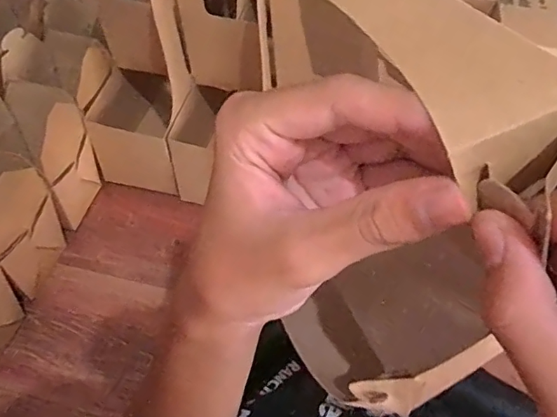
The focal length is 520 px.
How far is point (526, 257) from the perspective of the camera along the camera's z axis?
0.419 ft

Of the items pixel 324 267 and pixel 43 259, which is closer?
pixel 324 267

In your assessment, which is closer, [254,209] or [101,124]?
[254,209]

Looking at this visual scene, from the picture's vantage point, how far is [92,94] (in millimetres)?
549

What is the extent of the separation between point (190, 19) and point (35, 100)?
0.643ft

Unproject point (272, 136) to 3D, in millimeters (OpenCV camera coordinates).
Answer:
(-2, -23, 167)

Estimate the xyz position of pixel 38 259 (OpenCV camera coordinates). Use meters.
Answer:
(-0.229, 0.049, 0.487)

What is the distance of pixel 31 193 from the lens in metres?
0.457

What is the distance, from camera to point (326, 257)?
0.528 ft

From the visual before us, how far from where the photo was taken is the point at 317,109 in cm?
15.3

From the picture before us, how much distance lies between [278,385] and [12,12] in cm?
58.2

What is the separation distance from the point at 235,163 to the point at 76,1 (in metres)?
0.572

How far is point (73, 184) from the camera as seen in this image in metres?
0.523

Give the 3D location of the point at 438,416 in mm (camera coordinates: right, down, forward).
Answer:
(109, 142, 355)

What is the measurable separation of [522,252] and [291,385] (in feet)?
0.941

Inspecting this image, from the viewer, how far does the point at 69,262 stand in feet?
1.715

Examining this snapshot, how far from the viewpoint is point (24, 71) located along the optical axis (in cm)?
54.9

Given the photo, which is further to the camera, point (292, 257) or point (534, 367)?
point (292, 257)

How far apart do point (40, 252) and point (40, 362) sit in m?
0.102

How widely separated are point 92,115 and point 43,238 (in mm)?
151

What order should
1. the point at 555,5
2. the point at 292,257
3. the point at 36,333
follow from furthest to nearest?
1. the point at 555,5
2. the point at 36,333
3. the point at 292,257

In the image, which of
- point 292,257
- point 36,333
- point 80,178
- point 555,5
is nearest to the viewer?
point 292,257

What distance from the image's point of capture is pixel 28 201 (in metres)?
0.456
